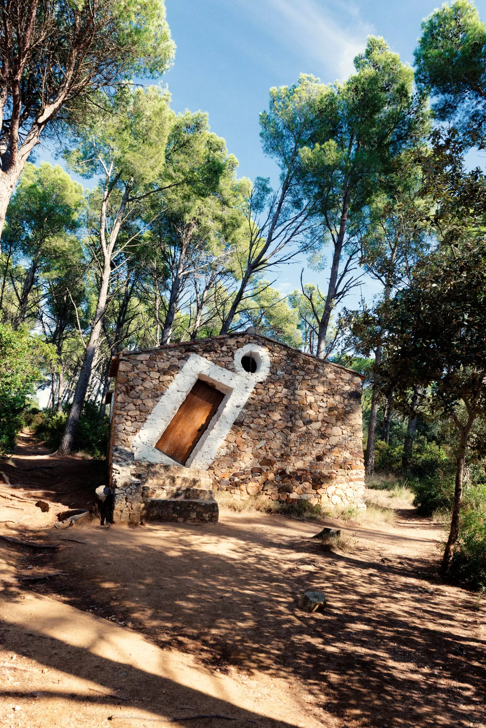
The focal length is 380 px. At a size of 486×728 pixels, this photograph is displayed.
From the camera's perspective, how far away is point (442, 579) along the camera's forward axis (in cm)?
569

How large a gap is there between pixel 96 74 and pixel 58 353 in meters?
16.1

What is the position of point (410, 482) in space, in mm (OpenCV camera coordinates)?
(6399, 4528, 14500)

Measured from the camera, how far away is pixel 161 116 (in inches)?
500

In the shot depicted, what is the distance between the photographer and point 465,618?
14.6ft

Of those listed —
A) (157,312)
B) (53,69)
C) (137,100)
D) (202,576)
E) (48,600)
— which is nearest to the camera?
(48,600)

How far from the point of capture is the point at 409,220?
6664mm

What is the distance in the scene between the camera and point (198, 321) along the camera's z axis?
60.1 ft

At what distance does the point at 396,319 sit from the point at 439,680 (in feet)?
12.9

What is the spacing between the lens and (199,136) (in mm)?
14797

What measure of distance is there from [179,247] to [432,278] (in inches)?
531

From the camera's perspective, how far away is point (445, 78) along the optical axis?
10312 millimetres

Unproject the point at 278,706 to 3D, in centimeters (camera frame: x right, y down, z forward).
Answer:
(26, 250, 277)

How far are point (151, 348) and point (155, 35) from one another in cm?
785

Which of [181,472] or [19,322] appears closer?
[181,472]

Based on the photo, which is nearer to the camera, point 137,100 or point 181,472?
point 181,472

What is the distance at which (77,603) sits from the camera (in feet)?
12.6

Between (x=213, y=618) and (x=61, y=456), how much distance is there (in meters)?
10.7

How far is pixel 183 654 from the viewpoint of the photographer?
10.6 ft

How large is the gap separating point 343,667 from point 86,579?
2.91 m

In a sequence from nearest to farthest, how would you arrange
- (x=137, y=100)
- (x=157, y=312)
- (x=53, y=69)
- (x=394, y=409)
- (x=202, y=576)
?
(x=202, y=576) → (x=394, y=409) → (x=53, y=69) → (x=137, y=100) → (x=157, y=312)

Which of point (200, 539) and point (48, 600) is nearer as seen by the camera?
point (48, 600)

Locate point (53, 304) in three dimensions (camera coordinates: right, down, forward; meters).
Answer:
(-10.79, -3.38, 21.67)
